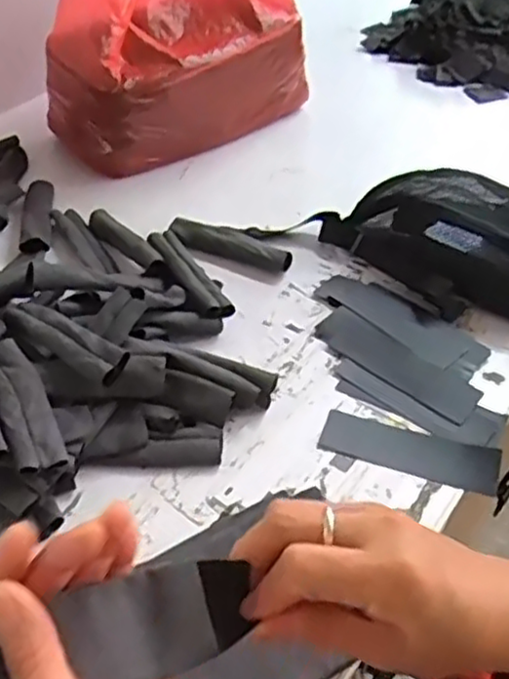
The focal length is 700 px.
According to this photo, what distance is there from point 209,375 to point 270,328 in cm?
13.1

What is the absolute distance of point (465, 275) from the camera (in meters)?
0.735

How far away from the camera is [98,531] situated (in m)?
0.279

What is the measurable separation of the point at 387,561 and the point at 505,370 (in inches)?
17.98

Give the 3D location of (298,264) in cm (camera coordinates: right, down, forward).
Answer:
(5.1, -8.6, 80.4)

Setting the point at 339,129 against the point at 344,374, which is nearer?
the point at 344,374

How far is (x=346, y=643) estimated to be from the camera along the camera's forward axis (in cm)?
31.2

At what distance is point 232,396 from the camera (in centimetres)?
62.6

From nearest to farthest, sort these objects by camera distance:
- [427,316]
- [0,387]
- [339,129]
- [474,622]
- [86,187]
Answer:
1. [474,622]
2. [0,387]
3. [427,316]
4. [86,187]
5. [339,129]

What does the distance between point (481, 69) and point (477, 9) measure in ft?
0.304

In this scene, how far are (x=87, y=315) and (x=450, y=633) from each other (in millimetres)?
448

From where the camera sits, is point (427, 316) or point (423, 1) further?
point (423, 1)

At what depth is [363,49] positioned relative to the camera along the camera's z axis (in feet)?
4.113

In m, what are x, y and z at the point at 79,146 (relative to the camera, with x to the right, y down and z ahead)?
(-0.243, -0.267, 0.950)

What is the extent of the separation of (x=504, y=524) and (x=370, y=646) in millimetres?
1335

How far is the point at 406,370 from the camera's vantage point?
0.689 m

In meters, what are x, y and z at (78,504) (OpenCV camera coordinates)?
(-0.146, 0.137, 0.581)

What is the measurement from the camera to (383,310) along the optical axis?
2.458 ft

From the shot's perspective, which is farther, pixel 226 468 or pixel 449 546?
pixel 226 468

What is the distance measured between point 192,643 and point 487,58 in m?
1.101

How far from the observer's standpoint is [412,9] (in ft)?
4.009

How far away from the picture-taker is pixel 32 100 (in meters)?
0.971

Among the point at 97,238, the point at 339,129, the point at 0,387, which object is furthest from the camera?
the point at 339,129
